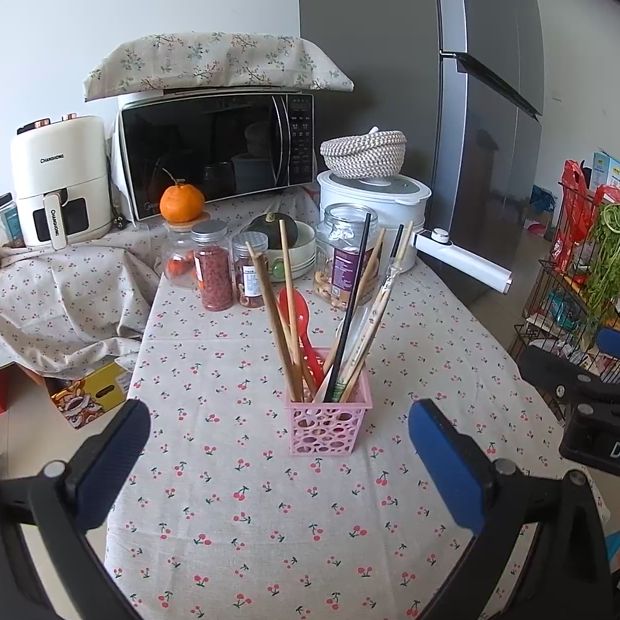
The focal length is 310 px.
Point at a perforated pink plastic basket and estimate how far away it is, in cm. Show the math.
Position in the image: (320, 429)
Edges: (288, 419), (368, 410)
Span in the image = √((368 - 288)² + (419 - 410)²) = 81 px
True span ≈ 7.2 cm
Depth = focal length × true span / span in the image = 310 × 7.2 / 81 = 27.6 cm
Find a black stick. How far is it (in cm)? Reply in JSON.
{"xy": [345, 324], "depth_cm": 28.2}
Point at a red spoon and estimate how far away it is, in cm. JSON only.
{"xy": [301, 306], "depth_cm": 30.1}
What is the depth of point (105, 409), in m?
0.691
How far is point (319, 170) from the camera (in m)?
0.780
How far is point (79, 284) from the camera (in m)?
0.553
